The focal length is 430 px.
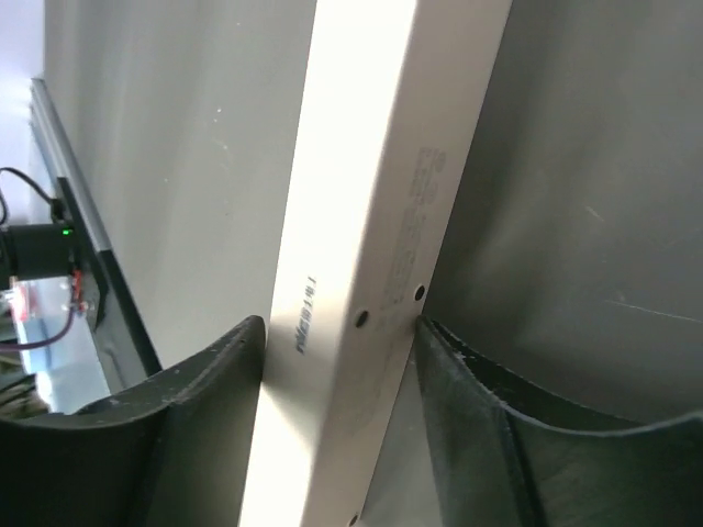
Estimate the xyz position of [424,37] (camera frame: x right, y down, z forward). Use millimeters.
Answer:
(15, -48, 90)

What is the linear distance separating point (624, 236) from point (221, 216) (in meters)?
0.205

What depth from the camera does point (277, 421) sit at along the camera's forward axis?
0.132 meters

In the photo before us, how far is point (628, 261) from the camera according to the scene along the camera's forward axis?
0.338 feet

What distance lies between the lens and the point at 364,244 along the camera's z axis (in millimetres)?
102

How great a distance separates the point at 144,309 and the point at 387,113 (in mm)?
344

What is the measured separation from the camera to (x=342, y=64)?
97 millimetres

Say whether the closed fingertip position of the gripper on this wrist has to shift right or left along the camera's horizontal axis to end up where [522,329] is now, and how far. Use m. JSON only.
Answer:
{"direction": "right", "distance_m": 0.053}

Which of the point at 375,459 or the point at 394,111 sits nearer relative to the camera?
the point at 394,111

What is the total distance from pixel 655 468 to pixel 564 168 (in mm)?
88

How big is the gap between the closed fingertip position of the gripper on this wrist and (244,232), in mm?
107

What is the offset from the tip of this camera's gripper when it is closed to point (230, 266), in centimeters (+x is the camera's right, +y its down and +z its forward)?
(-6.6, -2.1, 10.0)

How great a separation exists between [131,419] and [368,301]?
6.4 cm

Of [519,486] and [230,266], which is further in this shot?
[230,266]

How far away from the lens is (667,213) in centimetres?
9.6

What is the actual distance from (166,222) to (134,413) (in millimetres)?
270

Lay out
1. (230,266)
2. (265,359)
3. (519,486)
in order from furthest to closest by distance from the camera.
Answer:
(230,266)
(265,359)
(519,486)

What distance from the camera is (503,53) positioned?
11.9cm

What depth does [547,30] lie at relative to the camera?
110 mm

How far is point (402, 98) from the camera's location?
9.2 cm

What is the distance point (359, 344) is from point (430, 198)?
45 millimetres

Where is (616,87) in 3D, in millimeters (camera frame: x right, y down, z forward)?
(63, -42, 100)

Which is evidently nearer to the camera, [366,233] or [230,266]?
[366,233]

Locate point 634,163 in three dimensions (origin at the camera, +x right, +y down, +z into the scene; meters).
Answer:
(0.066, -0.024, 0.100)

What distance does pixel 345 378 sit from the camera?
120 mm

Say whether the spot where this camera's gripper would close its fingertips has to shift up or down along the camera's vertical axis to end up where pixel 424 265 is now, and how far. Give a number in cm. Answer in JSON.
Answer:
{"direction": "up", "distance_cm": 2.1}

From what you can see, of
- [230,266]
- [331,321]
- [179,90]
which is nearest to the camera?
[331,321]
